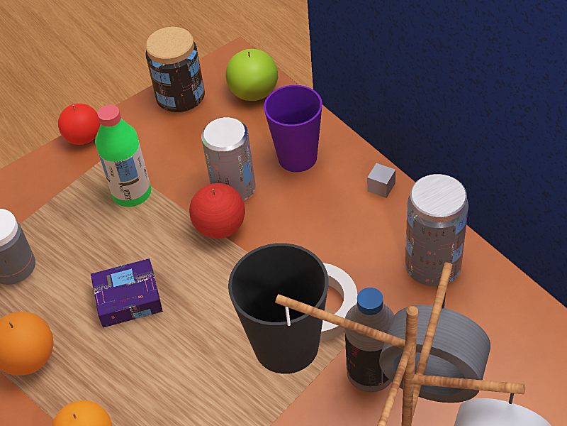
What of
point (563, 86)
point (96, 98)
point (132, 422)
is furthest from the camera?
point (96, 98)

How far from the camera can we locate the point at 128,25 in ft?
10.25

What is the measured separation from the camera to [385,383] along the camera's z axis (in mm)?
1225

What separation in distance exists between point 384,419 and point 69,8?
8.954ft

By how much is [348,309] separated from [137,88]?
1800mm

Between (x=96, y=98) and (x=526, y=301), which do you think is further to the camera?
(x=96, y=98)

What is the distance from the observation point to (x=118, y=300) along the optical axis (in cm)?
131.2

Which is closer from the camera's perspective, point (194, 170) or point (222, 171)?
point (222, 171)

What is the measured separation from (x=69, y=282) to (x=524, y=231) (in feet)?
2.36

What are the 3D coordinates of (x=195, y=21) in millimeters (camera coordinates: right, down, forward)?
(-279, -608, 3111)

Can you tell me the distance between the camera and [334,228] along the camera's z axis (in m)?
1.40

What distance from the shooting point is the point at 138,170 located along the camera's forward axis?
55.59 inches

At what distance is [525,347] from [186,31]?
2.298 ft

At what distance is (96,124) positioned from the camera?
1.52 m

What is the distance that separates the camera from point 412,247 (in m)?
1.28

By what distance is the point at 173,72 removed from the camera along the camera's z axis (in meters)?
1.50

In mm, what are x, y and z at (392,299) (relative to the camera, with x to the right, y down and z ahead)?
(147, 116, 1318)
